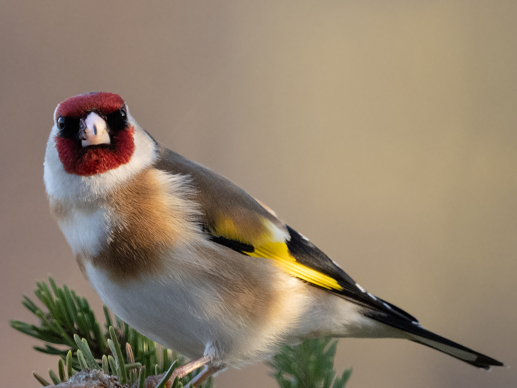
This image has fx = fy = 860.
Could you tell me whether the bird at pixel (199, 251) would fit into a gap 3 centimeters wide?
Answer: no
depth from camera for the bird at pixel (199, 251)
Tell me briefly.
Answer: The z-distance from the camera to the bird at pixel (199, 251) is 20.2 centimeters.
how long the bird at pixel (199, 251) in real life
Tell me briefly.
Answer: Lengthwise, the bird at pixel (199, 251) comes in at around 12.0 centimeters.
